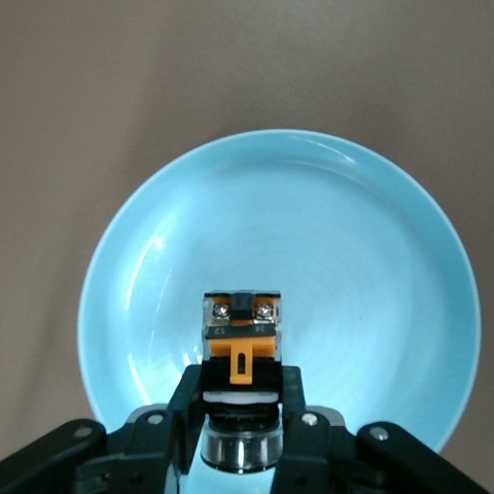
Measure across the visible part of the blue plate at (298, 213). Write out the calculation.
True span ≈ 18.0 cm
Edges: (87, 273), (477, 296)
Span in the image = √((477 − 87)² + (296 − 273)²) = 391 px
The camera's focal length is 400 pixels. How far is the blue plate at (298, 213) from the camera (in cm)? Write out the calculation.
Depth = focal length × true span / span in the image = 400 × 18.0 / 391 = 18.4 cm
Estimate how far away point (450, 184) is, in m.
0.208
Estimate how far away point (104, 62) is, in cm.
19.7
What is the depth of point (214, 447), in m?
0.135
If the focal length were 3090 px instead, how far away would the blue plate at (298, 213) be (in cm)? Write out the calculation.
Depth = focal length × true span / span in the image = 3090 × 18.0 / 391 = 142.3 cm
